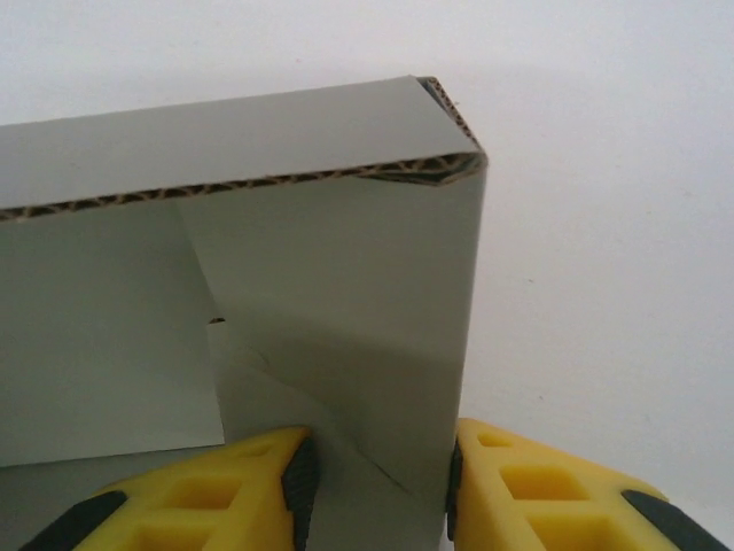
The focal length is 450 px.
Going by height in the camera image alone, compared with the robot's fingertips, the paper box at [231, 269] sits higher.
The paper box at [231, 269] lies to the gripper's left.
